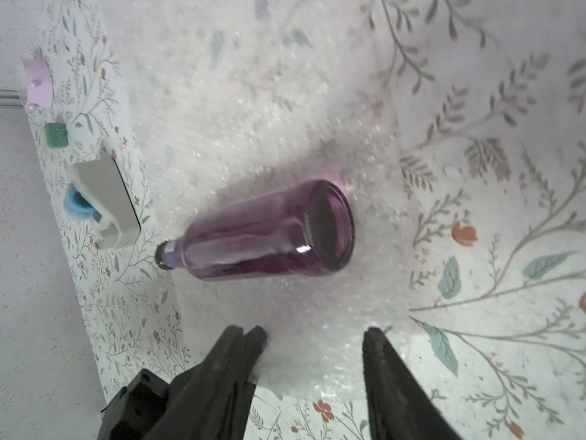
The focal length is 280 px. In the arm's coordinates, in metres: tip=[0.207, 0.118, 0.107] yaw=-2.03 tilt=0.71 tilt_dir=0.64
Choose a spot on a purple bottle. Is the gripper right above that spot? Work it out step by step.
Purple bottle: pixel (287, 231)
Going straight down, the gripper lands at: (404, 250)
Error right in the image ≈ -0.051 m
Error up in the image ≈ 0.013 m
Image right, in the arm's axes = (cos(yaw), sin(yaw)) = (cos(-2.03), sin(-2.03)) = (-0.443, -0.896)
Image up, in the arm's axes = (-sin(yaw), cos(yaw)) = (0.896, -0.443)
Move = error right · image right + error up · image up = -0.051 · (-0.443, -0.896) + 0.013 · (0.896, -0.443) = (0.034, 0.040) m
Target = tip + move = (0.207, 0.118) + (0.034, 0.040) = (0.241, 0.158) m
Distance to move = √(0.034² + 0.040²) = 0.052 m
Lined up (within 0.02 m)? 0.052 ≥ 0.02, so no
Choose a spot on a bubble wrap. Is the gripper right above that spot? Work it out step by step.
Bubble wrap: pixel (251, 64)
Going straight down, the gripper lands at: (404, 250)
Error right in the image ≈ -0.127 m
Error up in the image ≈ 0.115 m
Image right, in the arm's axes = (cos(yaw), sin(yaw)) = (cos(-2.03), sin(-2.03)) = (-0.443, -0.896)
Image up, in the arm's axes = (-sin(yaw), cos(yaw)) = (0.896, -0.443)
Move = error right · image right + error up · image up = -0.127 · (-0.443, -0.896) + 0.115 · (0.896, -0.443) = (0.159, 0.063) m
Target = tip + move = (0.207, 0.118) + (0.159, 0.063) = (0.366, 0.181) m
Distance to move = √(0.159² + 0.063²) = 0.171 m
Lined up (within 0.02 m)? 0.171 ≥ 0.02, so no
